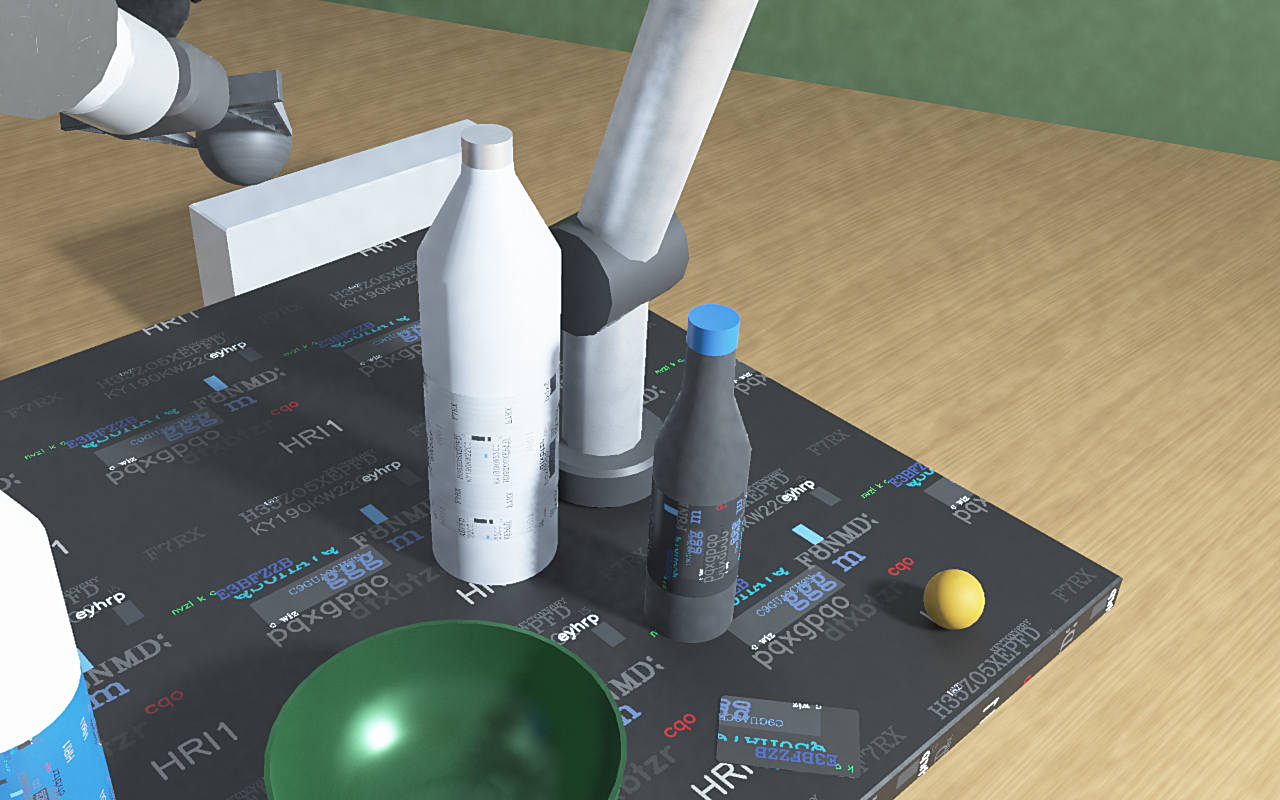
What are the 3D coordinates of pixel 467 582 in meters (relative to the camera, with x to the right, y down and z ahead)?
(-0.118, 0.125, 0.938)

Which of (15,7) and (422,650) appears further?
(422,650)

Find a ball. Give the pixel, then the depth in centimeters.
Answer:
(954,599), 89.7 centimeters

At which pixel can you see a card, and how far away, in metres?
(789, 736), 0.836 metres

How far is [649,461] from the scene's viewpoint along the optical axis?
1.005m

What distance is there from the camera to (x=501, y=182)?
80.1 centimetres

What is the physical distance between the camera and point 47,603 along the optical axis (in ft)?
1.972

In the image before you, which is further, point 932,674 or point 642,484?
point 642,484

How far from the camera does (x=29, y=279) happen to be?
2770 mm

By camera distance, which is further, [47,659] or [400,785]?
[400,785]

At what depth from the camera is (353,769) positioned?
77.9cm

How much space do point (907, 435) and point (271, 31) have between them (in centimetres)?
246.3

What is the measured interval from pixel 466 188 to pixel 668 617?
305mm

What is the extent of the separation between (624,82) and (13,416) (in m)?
0.573

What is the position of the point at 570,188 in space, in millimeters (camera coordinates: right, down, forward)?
(-163, -497, 3223)

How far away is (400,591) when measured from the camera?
92.8 cm

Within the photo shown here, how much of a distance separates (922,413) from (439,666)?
1.825 m

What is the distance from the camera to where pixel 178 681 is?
2.795ft

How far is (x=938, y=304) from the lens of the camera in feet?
9.345
